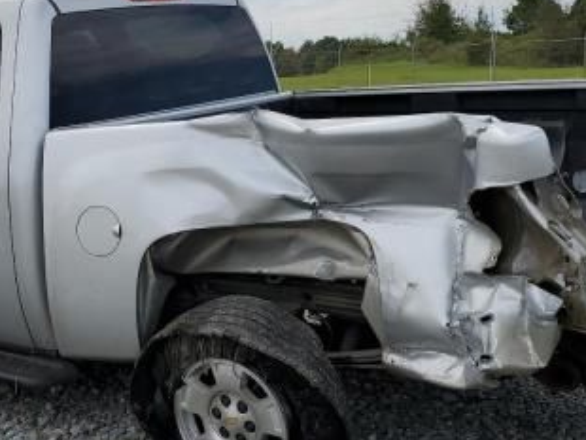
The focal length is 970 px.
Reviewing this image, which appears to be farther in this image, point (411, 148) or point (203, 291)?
point (203, 291)

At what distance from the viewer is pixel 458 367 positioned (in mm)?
3161

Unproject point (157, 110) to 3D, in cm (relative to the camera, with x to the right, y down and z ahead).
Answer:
(-63, -51, 446)

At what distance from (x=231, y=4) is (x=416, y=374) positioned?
9.00 ft

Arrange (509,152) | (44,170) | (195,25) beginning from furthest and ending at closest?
(195,25) → (44,170) → (509,152)

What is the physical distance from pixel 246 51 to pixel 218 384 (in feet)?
7.49

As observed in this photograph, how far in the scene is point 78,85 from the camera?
4.10 metres

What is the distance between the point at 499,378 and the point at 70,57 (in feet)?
7.20

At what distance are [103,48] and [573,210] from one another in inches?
82.4

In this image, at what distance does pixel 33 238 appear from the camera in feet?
12.8

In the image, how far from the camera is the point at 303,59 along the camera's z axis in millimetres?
43896

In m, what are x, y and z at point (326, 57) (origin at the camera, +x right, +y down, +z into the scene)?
(1.43, -7.27, 44.00)

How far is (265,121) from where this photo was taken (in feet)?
11.5

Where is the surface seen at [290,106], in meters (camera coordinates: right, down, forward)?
(-0.02, -0.63, 5.46)

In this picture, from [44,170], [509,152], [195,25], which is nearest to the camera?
[509,152]

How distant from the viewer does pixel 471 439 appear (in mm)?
4195

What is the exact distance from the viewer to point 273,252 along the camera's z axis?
143 inches

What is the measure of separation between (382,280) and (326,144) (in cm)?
52

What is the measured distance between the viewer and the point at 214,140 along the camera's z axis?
3520mm

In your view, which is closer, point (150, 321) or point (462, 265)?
point (462, 265)

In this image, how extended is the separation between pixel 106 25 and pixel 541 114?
2.19m

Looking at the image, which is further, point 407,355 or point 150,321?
point 150,321

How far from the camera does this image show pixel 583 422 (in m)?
4.38
